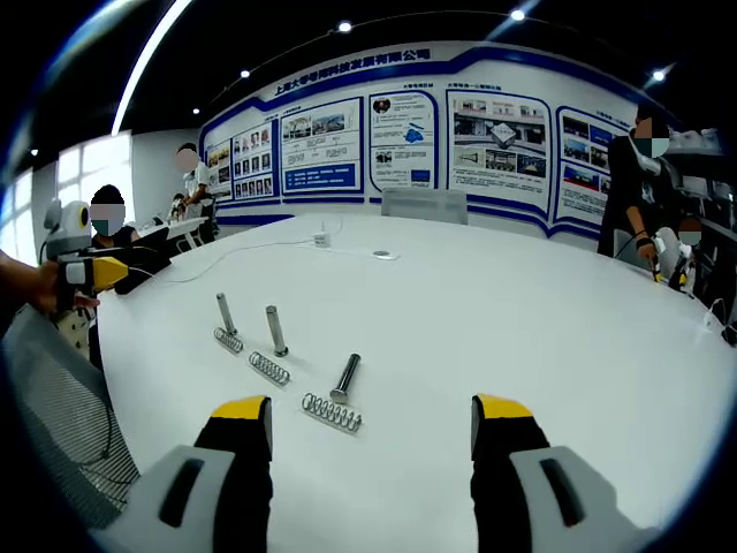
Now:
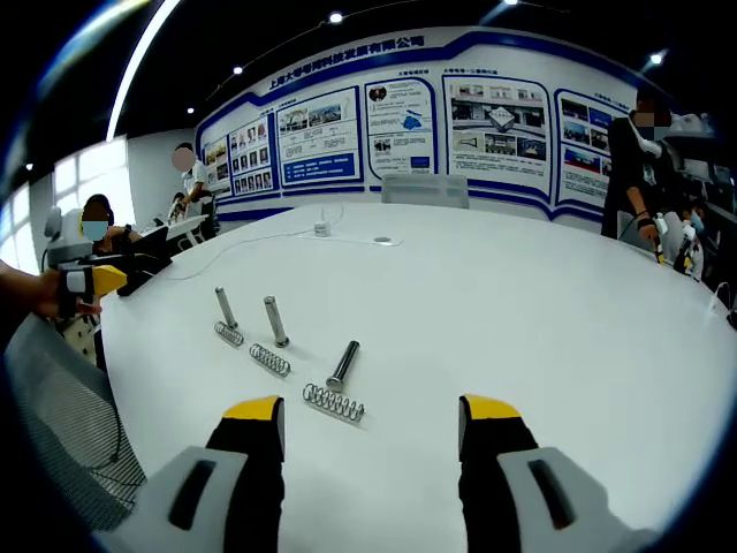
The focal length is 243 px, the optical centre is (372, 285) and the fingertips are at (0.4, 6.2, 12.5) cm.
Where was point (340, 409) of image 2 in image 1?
[338, 419]
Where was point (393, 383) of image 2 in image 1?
[392, 395]
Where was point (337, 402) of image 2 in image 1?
[336, 412]
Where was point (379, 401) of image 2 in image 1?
[379, 413]
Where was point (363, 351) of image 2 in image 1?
[364, 364]
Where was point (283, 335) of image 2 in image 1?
[283, 345]
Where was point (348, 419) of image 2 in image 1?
[346, 429]
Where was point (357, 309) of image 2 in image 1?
[357, 322]
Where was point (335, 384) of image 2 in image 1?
[339, 396]
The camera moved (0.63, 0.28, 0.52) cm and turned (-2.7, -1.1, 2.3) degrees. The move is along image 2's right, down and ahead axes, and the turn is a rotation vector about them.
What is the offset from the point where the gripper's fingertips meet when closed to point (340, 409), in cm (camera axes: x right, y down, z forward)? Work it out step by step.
Same point in image 1: (338, 419)
Lens distortion: too large to triangulate
Depth by eye ≈ 17.4 cm
Right of the camera ≈ -2.6 cm
Down from the camera ≈ 9.8 cm
From the fingertips = (right, down, depth) - fingertips = (-2.6, 9.8, 17.4) - (0.4, 6.2, 12.5) = (-3.0, 3.6, 4.9) cm
Would closing now pinch that exact spot? no
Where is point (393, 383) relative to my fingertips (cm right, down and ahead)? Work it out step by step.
Same point in image 1: (392, 395)
Lens distortion: small
With the camera's turn undone = (392, 395) rotated by (2.7, 1.1, -2.3) degrees = (400, 381)
Parallax in x = 400 - 393 = 7 px, too small to triangulate
Depth by eye ≈ 19.8 cm
Right of the camera ≈ 1.8 cm
Down from the camera ≈ 8.4 cm
From the fingertips = (right, down, depth) - fingertips = (1.8, 8.4, 19.8) - (0.4, 6.2, 12.5) = (1.4, 2.2, 7.3) cm
Would closing now pinch that exact spot? no
